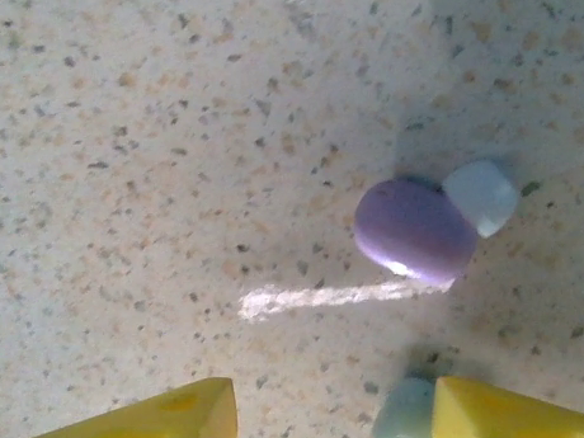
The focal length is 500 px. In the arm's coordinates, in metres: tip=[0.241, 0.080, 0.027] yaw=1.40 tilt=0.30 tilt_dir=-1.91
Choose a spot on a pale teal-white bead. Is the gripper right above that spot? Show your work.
Pale teal-white bead: pixel (403, 428)
Going straight down, the gripper lands at: (359, 341)
Gap right in the picture ≈ 0.012 m
Gap up in the picture ≈ -0.011 m
Picture right, in the arm's axes = (cos(yaw), sin(yaw)) = (cos(1.40), sin(1.40)) = (0.170, 0.985)
Picture up, in the arm's axes = (-sin(yaw), cos(yaw)) = (-0.985, 0.170)
Move = gap right × picture right + gap up × picture up = 0.012 × (0.170, 0.985) + (-0.011) × (-0.985, 0.170) = (0.013, 0.010) m
New position = tip + move = (0.241, 0.080) + (0.013, 0.010) = (0.254, 0.090) m
Length of the move = √(0.013² + 0.010²) = 0.016 m
Lined up (within 0.02 m)? 0.016 < 0.02, so yes
